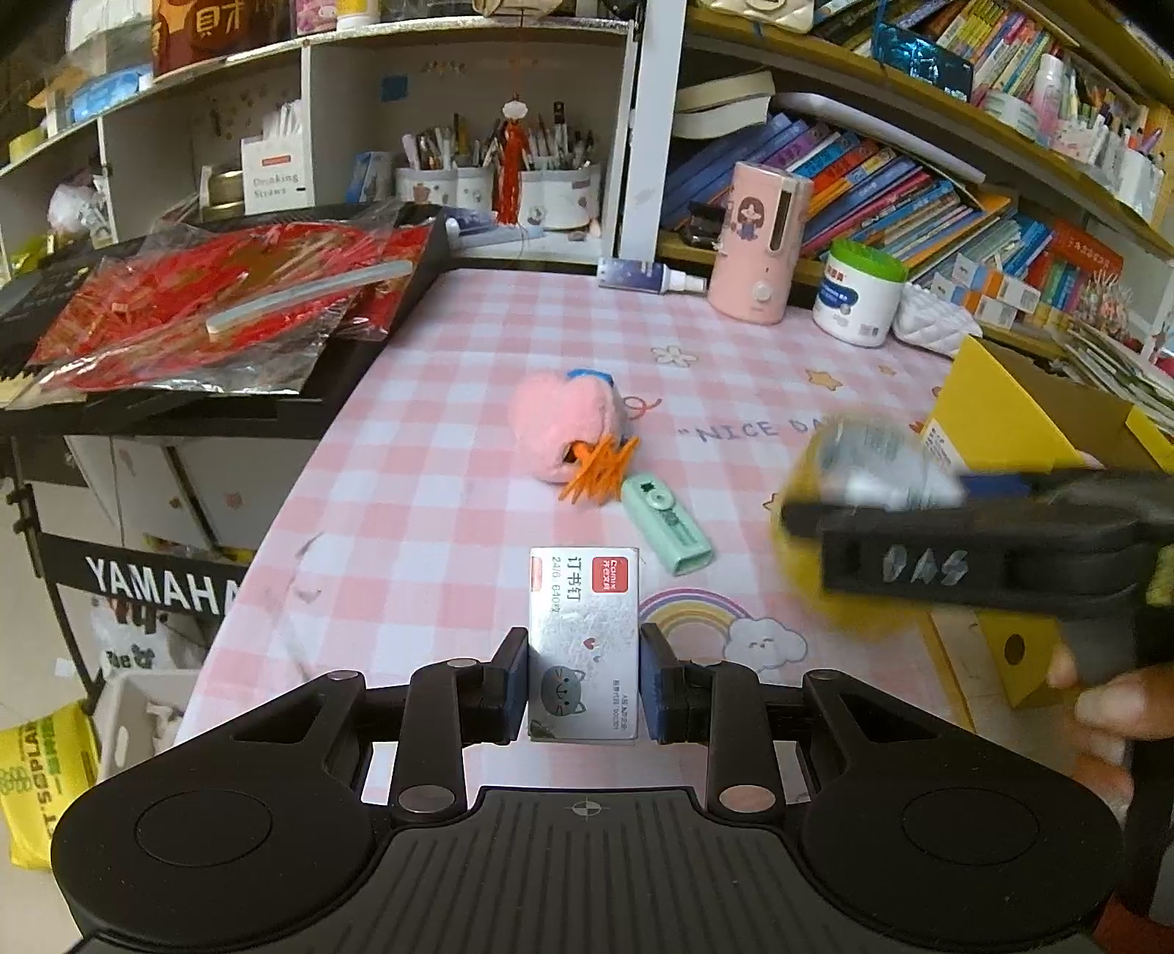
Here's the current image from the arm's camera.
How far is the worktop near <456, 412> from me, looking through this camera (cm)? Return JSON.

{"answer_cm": 36.6}

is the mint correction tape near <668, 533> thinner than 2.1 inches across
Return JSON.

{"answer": true}

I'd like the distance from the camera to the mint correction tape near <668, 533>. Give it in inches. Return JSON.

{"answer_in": 11.0}

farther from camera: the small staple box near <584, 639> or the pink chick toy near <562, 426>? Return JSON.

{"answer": "pink chick toy"}

